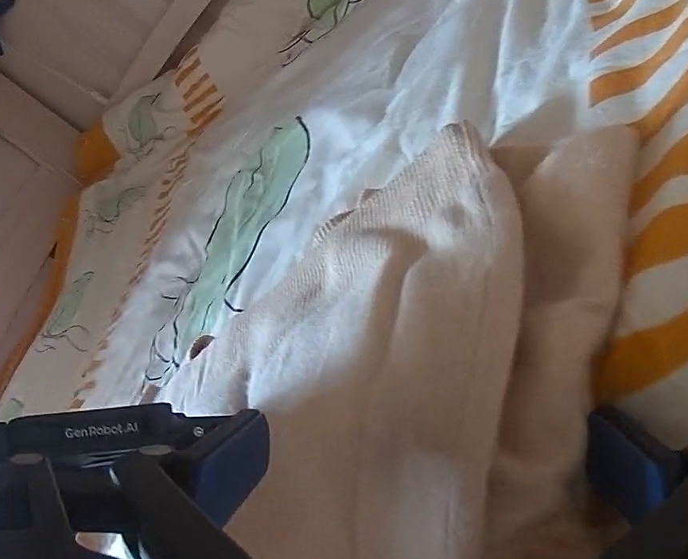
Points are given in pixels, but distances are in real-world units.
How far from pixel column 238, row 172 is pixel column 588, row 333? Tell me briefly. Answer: Somewhere around 0.607 m.
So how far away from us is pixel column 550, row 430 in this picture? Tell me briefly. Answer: About 0.128 m.
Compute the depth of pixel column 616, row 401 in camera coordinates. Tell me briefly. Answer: 0.124 m or so.
